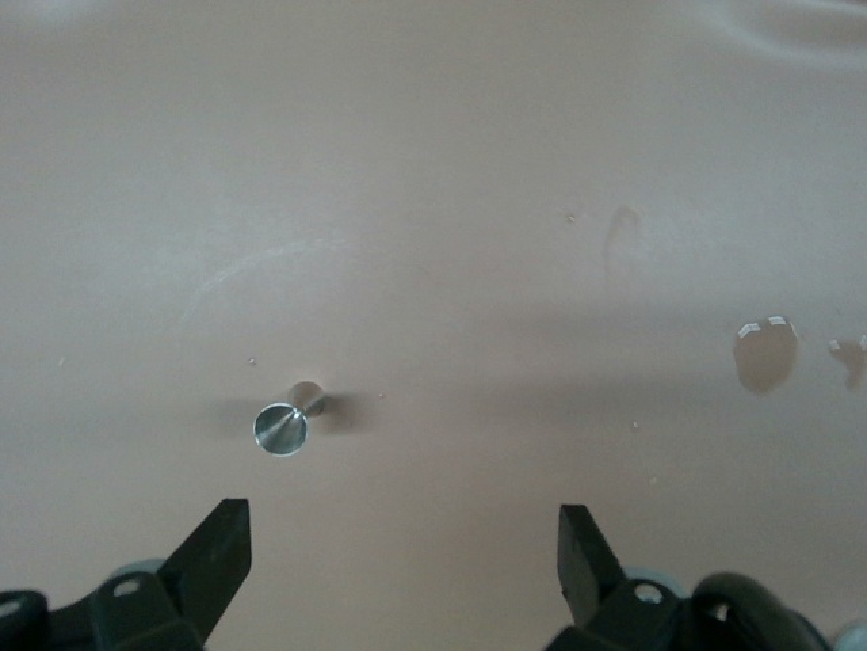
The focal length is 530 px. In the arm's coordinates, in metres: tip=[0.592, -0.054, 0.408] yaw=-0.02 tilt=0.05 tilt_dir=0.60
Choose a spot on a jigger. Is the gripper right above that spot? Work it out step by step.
Jigger: pixel (282, 426)
Spot straight below the gripper: (412, 366)
Error right in the picture ~ -0.117 m
Error up in the picture ~ -0.038 m
Picture right, in the arm's axes = (cos(yaw), sin(yaw)) = (cos(-0.02), sin(-0.02)) = (1.000, -0.020)
Picture up, in the arm's axes = (-sin(yaw), cos(yaw)) = (0.020, 1.000)
Move = error right * picture right + error up * picture up = -0.117 * (1.000, -0.020) + (-0.038) * (0.020, 1.000) = (-0.118, -0.036) m
New position = tip + move = (0.592, -0.054) + (-0.118, -0.036) = (0.474, -0.090) m
Length of the move = sqrt((-0.118)**2 + (-0.036)**2) = 0.123 m
Lined up (within 0.02 m)? 0.123 >= 0.02, so no
